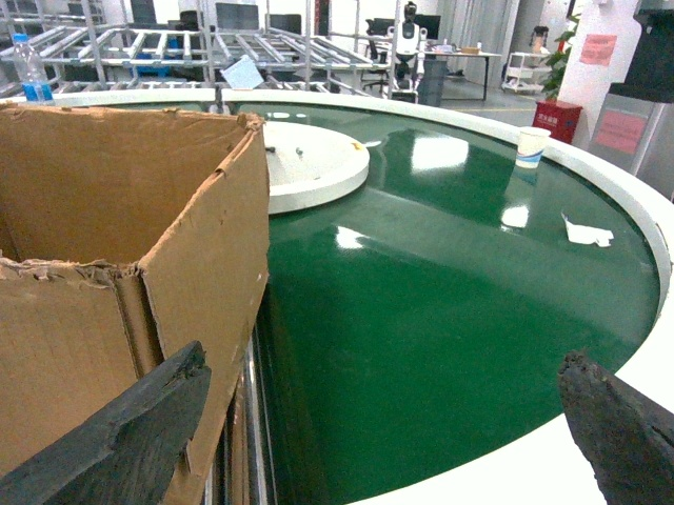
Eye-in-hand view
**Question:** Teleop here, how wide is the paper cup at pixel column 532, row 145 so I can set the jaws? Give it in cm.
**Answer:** Approx. 6.1 cm

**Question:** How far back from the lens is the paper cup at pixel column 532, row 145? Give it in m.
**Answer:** Approx. 0.998 m

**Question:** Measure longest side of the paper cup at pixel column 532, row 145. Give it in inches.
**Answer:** Approx. 4.0 in

